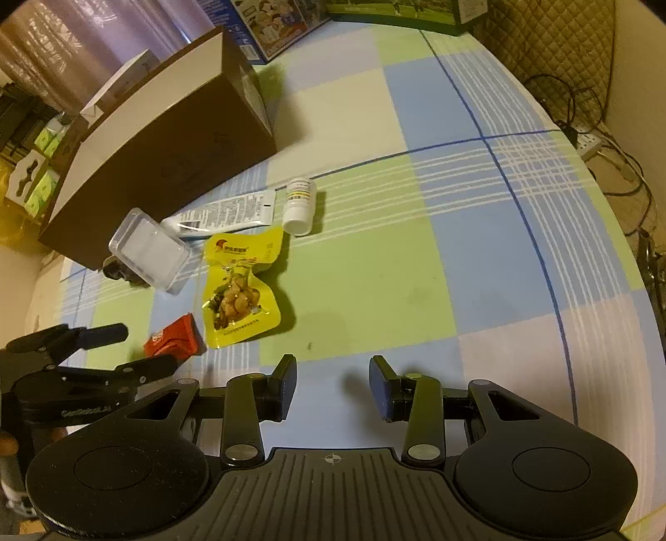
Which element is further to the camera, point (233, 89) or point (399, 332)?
point (233, 89)

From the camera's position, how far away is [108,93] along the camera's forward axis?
0.416m

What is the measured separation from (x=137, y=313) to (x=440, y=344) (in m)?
0.317

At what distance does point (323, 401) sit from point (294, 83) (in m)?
0.408

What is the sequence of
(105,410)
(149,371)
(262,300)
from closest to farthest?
(105,410), (149,371), (262,300)

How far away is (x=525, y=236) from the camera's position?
19.9 centimetres

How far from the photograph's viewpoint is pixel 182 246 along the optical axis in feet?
1.011

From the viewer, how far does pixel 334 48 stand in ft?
1.267

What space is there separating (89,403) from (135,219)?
0.675 feet

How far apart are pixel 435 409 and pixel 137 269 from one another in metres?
0.323

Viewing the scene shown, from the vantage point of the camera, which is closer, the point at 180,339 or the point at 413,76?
the point at 180,339

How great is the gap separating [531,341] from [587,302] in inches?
2.15

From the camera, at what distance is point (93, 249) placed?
13.33 inches

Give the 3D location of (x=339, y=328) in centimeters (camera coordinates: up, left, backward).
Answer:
(-2.9, -0.5, -22.3)

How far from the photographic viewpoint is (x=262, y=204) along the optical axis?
295 millimetres

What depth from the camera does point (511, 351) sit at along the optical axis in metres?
0.175

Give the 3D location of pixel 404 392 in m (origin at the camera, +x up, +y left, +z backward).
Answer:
(-0.035, -0.024, -0.098)

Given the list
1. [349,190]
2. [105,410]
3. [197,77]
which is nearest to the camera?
[105,410]

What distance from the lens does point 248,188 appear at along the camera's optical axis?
0.313 meters

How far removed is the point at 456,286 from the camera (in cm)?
20.5

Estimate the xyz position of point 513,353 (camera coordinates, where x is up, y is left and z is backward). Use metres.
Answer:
(-0.042, -0.117, -0.174)

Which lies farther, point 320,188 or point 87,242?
point 87,242

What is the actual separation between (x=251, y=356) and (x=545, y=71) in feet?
2.585
